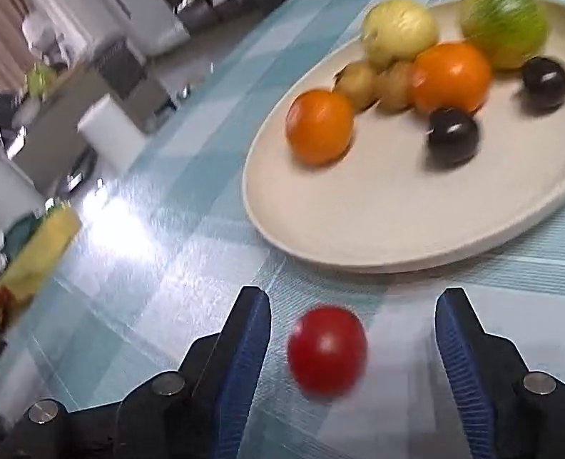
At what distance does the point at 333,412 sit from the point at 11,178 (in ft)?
2.965

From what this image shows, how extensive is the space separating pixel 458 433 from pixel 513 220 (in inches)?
2.82

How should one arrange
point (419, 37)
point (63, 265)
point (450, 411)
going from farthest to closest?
point (63, 265)
point (419, 37)
point (450, 411)

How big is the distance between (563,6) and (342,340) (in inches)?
7.90

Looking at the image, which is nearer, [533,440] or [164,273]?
[533,440]

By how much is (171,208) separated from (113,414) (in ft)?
0.848

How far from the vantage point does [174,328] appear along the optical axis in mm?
236

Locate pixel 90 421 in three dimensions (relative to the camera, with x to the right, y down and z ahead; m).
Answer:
(-0.041, 0.040, 0.080)

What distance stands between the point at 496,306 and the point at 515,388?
7.3cm

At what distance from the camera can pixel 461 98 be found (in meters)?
0.190

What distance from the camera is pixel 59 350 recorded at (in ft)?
0.989

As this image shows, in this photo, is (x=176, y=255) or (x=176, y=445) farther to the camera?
(x=176, y=255)

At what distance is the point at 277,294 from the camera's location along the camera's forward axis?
0.679 ft

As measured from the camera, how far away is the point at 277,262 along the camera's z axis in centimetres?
22.1

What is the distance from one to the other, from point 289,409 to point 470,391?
0.313 feet

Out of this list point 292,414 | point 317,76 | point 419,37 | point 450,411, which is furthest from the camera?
point 317,76

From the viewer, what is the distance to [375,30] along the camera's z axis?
9.07 inches

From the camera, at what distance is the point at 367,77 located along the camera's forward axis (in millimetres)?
241

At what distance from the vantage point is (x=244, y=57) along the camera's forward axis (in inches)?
19.11

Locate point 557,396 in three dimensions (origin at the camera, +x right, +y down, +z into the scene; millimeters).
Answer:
(50, 33, 67)

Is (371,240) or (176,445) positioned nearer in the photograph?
(176,445)

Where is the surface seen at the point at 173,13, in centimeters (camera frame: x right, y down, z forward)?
(-85.2, -154.9, 288.6)

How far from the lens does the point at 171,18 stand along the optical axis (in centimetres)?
293.9
